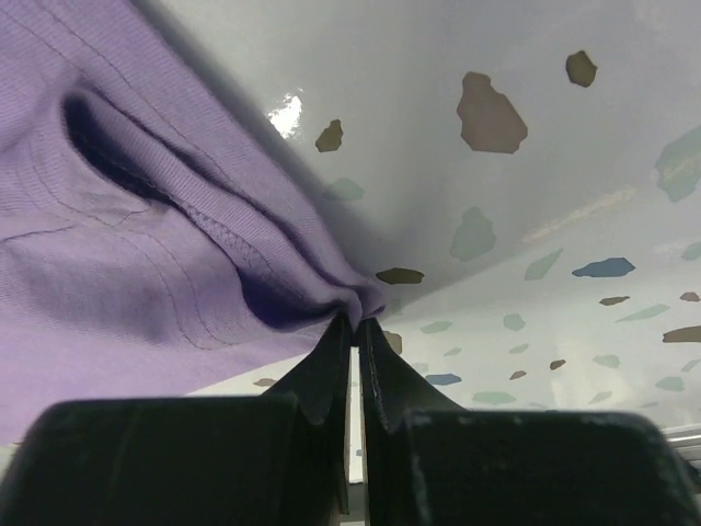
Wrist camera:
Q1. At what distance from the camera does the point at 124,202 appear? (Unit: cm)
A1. 9.5 cm

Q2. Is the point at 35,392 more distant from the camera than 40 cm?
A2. no

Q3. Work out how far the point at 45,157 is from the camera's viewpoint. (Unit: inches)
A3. 3.3 in

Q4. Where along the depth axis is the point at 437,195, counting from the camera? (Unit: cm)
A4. 10.4 cm

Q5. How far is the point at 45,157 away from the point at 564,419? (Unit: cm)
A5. 9.9 cm

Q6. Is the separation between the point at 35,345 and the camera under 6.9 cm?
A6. no

